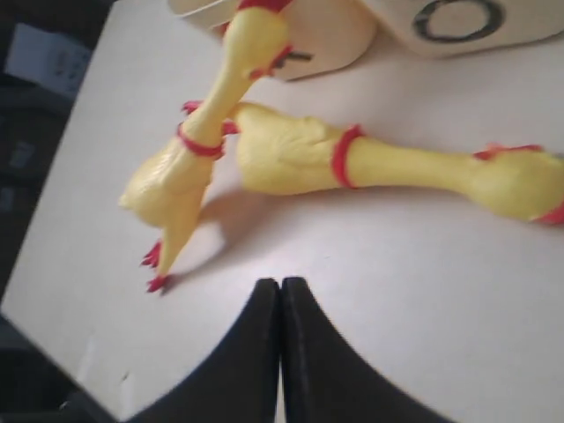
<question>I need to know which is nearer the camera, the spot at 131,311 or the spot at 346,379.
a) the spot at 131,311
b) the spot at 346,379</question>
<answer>b</answer>
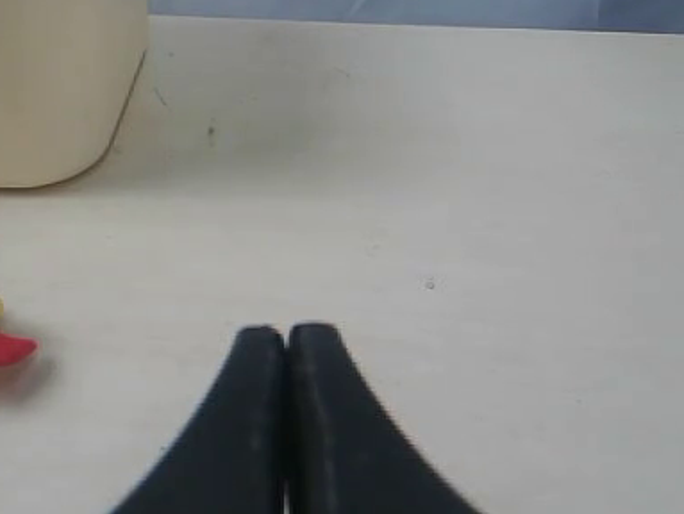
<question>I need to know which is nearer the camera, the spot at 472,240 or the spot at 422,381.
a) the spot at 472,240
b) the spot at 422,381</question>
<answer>b</answer>
